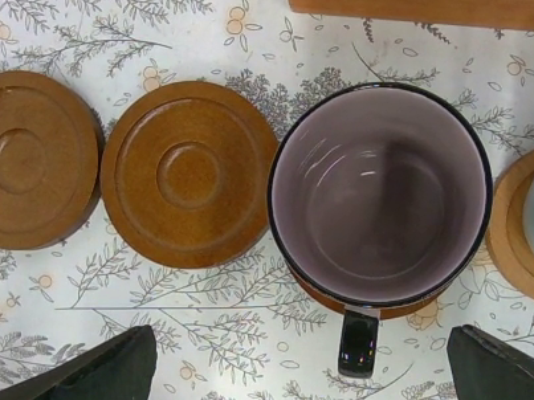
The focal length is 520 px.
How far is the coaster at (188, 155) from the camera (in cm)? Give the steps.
Actual size ≈ 10.7 cm
Edges: (175, 267), (198, 83)
Size in the image = √((198 − 175)² + (267 − 83)²) = 185 px
Depth = focal length × actual size ÷ size in the image = 520 × 10.7 ÷ 185 = 30.1 cm
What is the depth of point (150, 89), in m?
0.313
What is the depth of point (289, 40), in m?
0.302
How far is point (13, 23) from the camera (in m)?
0.323
